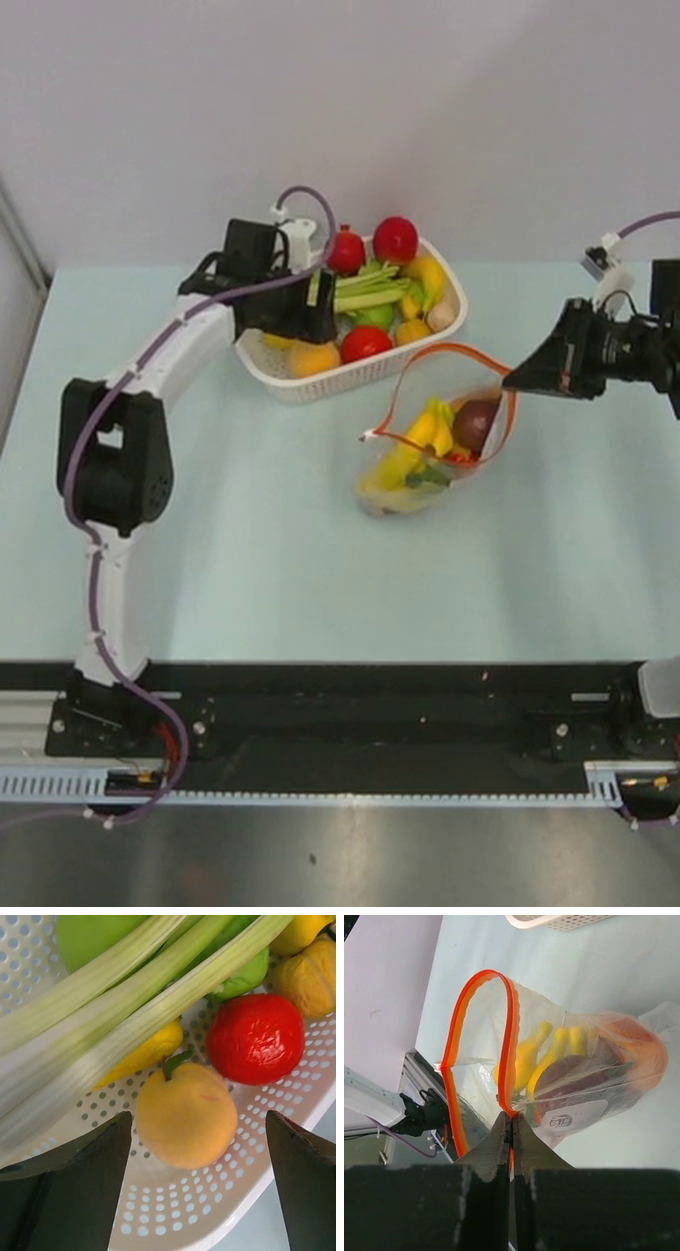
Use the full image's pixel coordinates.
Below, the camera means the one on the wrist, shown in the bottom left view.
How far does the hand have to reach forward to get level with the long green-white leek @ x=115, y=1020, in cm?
4.1
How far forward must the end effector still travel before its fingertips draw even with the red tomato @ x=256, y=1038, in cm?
7.1
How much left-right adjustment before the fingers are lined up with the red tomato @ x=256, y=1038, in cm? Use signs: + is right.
4.2
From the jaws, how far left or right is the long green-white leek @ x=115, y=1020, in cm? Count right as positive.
-4.5
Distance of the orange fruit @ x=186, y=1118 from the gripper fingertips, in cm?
3.1
